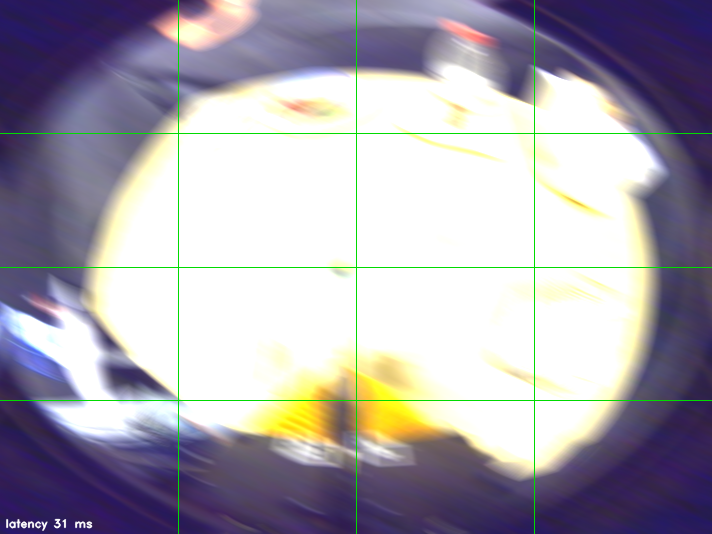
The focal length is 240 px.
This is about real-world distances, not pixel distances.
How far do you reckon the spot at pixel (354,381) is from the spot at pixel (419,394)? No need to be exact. roughly 123 mm
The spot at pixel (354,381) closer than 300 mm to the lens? Yes.
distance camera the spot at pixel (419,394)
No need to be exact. Maybe 197 mm.
